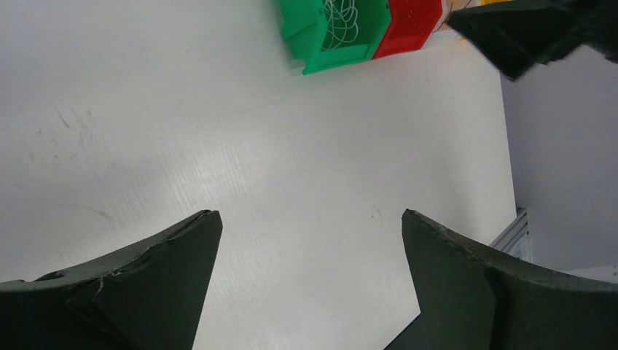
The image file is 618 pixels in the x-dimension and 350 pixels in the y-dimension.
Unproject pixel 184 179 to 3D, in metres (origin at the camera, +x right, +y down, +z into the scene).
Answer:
(-0.137, 0.001, 0.333)

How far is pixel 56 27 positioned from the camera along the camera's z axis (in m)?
0.266

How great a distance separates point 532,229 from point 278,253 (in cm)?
78.0

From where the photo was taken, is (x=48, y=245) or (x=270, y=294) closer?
(x=48, y=245)

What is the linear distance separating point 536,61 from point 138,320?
0.311 m

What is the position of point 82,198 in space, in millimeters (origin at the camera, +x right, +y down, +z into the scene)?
(-209, 18, 283)

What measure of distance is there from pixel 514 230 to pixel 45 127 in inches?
36.97

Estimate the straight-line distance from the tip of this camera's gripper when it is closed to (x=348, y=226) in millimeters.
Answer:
333

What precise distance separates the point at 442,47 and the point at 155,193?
549mm

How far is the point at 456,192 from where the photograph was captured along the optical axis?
0.637m

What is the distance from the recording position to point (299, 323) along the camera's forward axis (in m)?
0.430

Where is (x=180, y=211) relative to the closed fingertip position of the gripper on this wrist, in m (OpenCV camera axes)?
(-0.139, 0.017, 0.184)

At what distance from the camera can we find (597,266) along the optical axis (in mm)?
759

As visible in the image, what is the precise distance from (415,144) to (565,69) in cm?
41.9

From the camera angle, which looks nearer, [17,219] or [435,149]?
[17,219]

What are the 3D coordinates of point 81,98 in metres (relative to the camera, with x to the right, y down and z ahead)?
(-0.207, -0.071, 0.278)

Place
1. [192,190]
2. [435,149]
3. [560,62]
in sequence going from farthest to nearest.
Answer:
[560,62] → [435,149] → [192,190]

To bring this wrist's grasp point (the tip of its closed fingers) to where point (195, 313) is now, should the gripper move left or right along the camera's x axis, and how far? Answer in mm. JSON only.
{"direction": "left", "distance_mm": 44}

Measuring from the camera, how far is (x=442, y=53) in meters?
0.588

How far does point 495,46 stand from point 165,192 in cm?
33.5

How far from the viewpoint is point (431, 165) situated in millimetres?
584

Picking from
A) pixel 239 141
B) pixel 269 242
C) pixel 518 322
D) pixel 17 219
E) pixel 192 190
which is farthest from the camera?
pixel 269 242

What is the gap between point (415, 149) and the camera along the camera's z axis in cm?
55.4

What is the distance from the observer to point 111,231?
0.976 ft

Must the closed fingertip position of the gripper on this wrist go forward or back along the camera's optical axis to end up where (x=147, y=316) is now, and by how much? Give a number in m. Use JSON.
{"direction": "back", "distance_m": 0.064}

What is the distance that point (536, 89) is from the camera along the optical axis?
2.370 feet

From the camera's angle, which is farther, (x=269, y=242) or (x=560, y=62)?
(x=560, y=62)
